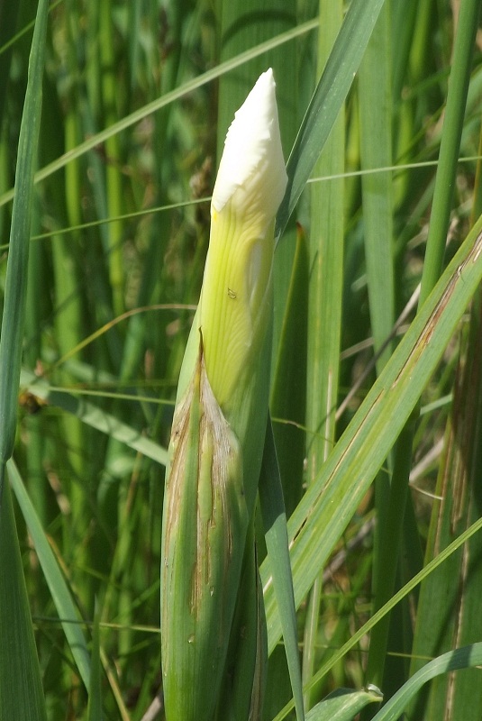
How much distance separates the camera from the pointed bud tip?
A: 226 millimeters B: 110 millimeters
A
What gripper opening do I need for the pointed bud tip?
11 millimeters.
